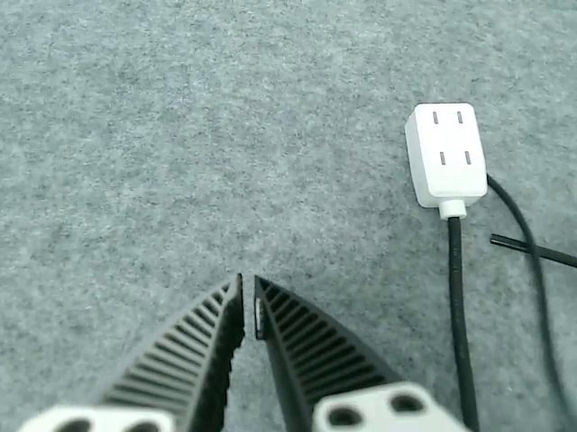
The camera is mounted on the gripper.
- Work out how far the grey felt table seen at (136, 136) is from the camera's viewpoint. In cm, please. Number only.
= 17.1
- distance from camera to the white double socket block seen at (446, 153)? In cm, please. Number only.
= 16.1
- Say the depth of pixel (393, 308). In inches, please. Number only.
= 6.2
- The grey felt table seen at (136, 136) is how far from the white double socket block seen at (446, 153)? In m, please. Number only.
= 0.126
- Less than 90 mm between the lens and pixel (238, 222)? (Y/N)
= N.
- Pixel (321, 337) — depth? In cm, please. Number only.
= 9.6
